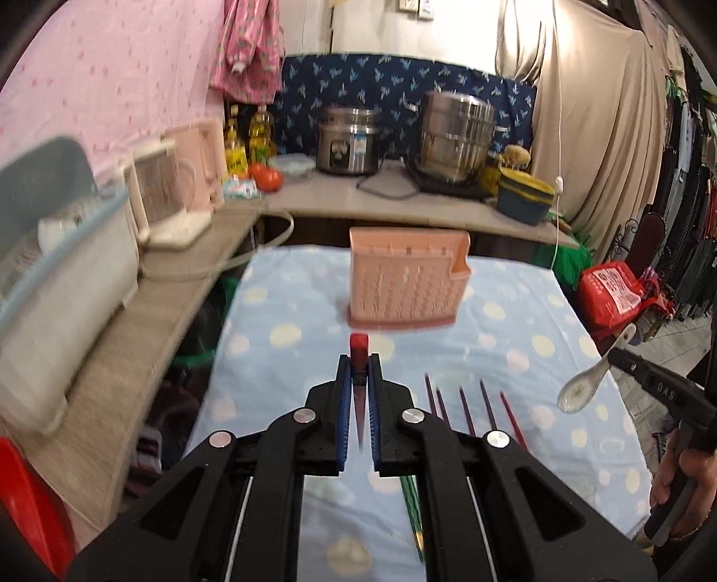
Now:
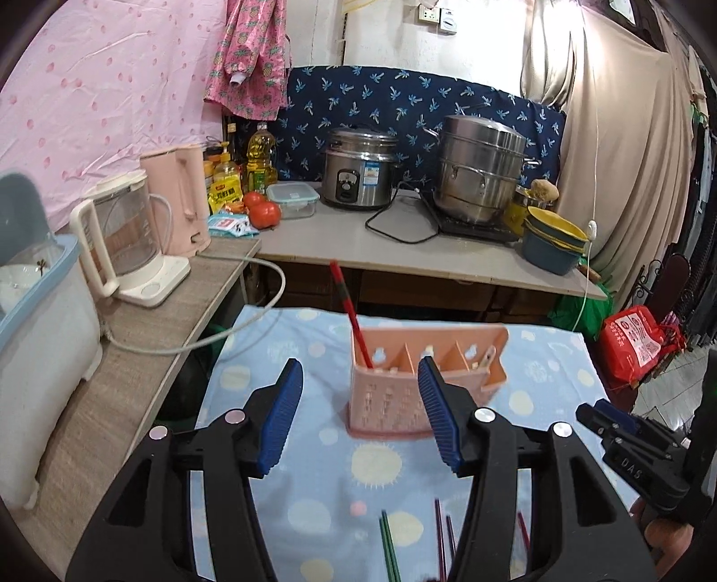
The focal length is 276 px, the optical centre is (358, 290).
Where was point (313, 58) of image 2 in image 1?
[304, 47]
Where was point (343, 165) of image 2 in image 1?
[334, 137]
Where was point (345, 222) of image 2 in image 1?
[338, 185]
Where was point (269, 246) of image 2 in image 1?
[274, 204]
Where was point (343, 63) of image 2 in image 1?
[331, 50]
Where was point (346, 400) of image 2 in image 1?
[346, 302]
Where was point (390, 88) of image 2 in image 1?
[374, 71]
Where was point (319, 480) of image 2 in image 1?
[328, 360]
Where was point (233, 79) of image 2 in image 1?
[235, 67]
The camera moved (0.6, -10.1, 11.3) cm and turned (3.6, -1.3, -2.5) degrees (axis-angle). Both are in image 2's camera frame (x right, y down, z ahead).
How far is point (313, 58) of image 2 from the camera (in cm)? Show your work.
In image 1: (304, 47)
Lens distortion: too large to triangulate
Depth ≈ 84.0 cm
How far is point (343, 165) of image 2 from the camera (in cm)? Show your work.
In image 1: (334, 137)
Lens distortion: too large to triangulate
Depth ≈ 77.6 cm
